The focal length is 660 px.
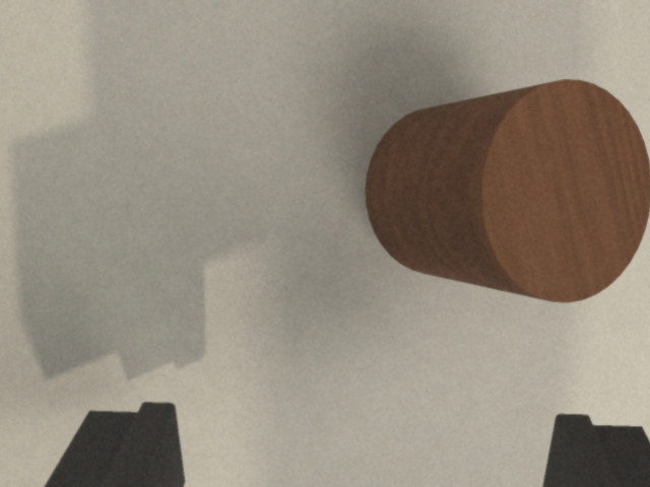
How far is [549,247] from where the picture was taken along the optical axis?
0.126 metres

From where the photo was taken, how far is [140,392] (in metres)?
0.145

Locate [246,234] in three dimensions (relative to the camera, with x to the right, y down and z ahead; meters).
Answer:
(-0.018, -0.002, 0.152)

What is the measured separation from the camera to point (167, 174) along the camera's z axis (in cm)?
14.4

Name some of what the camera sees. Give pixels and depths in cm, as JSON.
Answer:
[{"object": "cylinder", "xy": [515, 191], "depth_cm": 12.1}]

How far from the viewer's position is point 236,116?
0.149 metres

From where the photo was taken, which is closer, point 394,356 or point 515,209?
point 515,209

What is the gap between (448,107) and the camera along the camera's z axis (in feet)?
0.483

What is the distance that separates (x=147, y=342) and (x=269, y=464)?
0.138 feet

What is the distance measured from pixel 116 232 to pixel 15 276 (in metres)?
0.020

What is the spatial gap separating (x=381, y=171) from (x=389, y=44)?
0.033 m

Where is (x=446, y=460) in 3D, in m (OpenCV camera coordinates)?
(0.033, 0.059, 0.178)

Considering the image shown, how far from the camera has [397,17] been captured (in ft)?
0.533

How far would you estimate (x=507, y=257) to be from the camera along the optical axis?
122 mm

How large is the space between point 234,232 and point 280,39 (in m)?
0.045

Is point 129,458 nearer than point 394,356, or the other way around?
point 129,458

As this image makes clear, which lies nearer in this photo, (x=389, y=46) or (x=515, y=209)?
(x=515, y=209)

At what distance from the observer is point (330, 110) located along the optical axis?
0.516 feet
